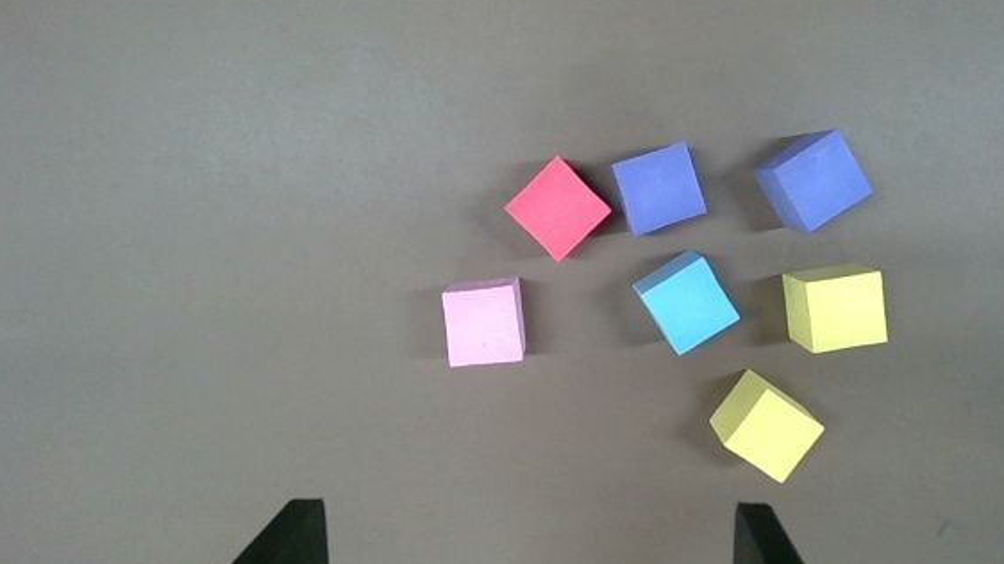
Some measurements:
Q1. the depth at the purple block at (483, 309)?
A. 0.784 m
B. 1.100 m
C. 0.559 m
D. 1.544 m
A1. C

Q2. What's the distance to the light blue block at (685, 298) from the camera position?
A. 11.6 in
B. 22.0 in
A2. B

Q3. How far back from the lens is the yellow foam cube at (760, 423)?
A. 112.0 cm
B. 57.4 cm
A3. B

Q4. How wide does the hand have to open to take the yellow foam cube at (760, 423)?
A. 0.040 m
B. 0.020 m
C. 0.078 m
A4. C

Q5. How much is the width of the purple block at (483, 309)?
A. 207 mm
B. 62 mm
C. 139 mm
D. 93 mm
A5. B

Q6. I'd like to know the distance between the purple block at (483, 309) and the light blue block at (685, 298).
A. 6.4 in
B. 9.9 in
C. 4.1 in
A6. A

